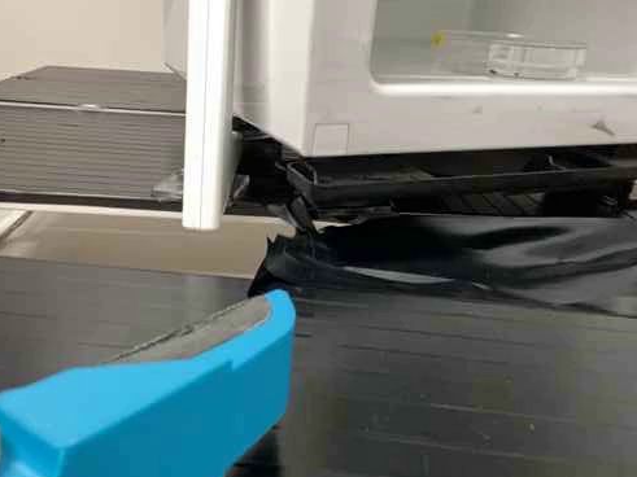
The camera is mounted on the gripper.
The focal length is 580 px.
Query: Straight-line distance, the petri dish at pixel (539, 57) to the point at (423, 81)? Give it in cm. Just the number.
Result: 8.7
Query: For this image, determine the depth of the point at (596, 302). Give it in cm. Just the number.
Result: 30.1
